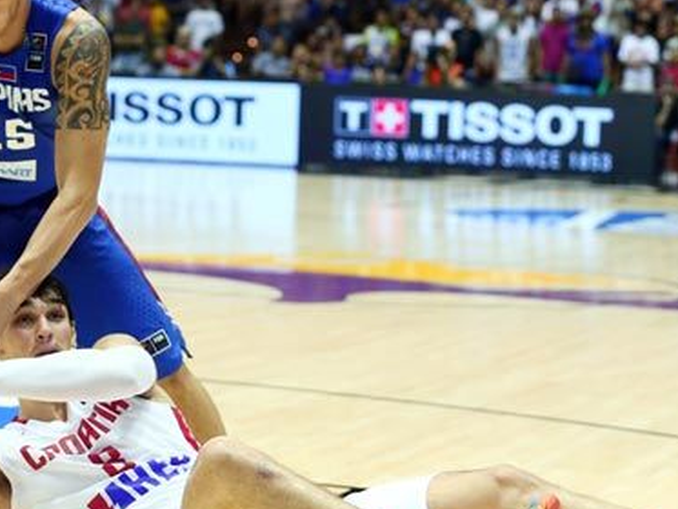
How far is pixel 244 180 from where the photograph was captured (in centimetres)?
1970

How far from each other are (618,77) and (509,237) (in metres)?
7.26

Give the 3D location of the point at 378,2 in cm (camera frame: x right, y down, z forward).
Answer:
(50, -319, 2486)

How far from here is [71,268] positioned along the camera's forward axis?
218 inches

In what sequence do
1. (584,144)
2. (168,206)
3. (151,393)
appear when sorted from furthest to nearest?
1. (584,144)
2. (168,206)
3. (151,393)

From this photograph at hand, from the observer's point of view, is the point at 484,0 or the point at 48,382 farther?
the point at 484,0

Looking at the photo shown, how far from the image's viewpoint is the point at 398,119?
21.2 meters

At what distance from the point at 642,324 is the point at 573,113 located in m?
9.97

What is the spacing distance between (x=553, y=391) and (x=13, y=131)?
11.7 ft

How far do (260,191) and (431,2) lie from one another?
637 cm

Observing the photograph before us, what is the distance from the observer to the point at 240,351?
944 cm

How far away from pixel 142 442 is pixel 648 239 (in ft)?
35.6

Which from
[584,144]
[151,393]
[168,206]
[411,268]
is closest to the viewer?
[151,393]

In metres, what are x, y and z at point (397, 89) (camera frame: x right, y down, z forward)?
(0.62, -1.77, 21.07)

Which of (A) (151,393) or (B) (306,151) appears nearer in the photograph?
(A) (151,393)

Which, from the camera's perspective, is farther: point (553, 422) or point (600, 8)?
point (600, 8)

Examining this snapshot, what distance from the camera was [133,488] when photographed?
15.2 feet

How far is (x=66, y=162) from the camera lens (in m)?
5.48

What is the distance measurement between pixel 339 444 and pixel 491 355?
2.42 meters

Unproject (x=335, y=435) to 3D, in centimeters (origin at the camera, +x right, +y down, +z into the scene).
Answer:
(-1, 69, 742)

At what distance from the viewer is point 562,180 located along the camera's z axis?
67.4 feet

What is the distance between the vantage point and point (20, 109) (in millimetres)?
5656

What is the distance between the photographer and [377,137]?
2129 cm
